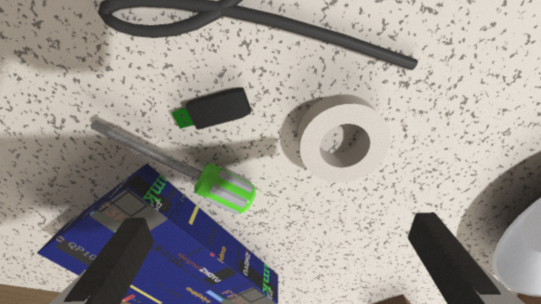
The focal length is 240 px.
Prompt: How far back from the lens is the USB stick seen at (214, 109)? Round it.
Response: 15cm

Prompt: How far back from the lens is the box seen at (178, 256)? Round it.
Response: 19cm

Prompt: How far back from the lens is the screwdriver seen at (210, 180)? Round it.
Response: 16cm

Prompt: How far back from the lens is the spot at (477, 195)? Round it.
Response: 19cm

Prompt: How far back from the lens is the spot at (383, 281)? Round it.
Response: 25cm

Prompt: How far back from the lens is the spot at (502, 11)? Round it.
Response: 13cm

